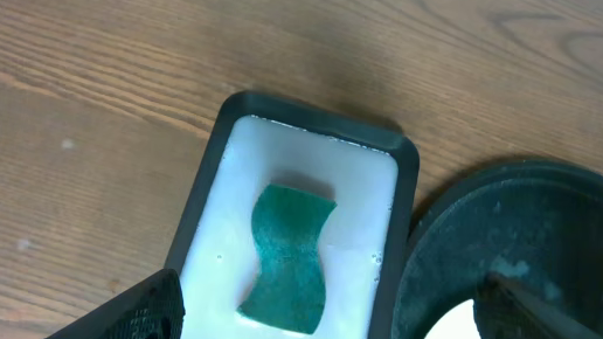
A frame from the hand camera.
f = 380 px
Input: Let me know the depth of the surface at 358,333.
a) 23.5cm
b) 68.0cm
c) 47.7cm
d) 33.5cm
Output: d)
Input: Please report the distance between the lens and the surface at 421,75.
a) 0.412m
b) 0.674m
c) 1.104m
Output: a)
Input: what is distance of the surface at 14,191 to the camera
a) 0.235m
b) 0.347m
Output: b)
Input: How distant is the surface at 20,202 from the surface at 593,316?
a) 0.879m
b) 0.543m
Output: b)
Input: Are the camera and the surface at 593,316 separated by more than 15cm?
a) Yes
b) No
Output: a)
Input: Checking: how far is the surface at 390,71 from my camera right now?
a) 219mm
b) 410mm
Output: b)
